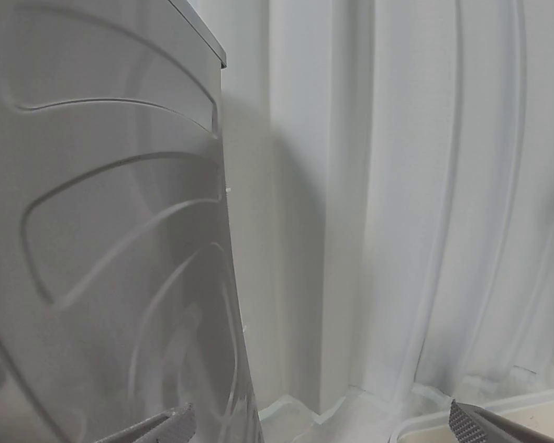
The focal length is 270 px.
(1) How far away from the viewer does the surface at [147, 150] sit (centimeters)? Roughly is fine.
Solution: About 19 centimeters.
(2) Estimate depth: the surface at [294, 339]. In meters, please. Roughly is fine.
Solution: About 0.63 meters.
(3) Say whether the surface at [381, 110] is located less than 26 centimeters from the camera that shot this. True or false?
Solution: False.
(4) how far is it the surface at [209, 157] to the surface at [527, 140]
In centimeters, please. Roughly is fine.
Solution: About 72 centimeters.
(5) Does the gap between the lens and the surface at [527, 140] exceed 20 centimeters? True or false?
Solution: True.
